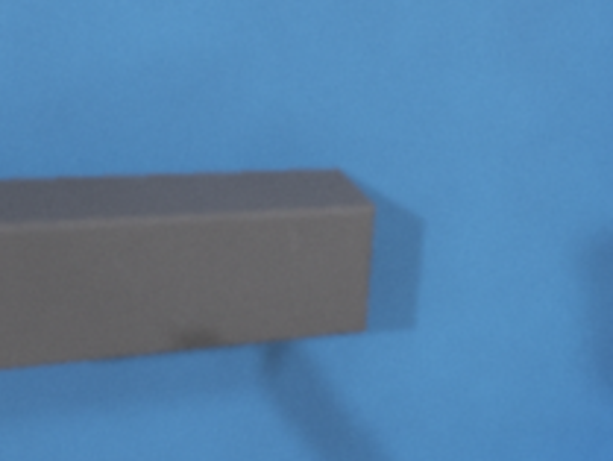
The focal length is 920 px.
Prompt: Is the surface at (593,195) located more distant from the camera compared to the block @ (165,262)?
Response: Yes.

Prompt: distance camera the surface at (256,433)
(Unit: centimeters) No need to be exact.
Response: Approximately 22 cm.

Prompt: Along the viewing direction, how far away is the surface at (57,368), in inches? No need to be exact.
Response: Approximately 8 in.

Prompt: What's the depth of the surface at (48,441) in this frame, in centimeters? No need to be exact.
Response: Approximately 21 cm.

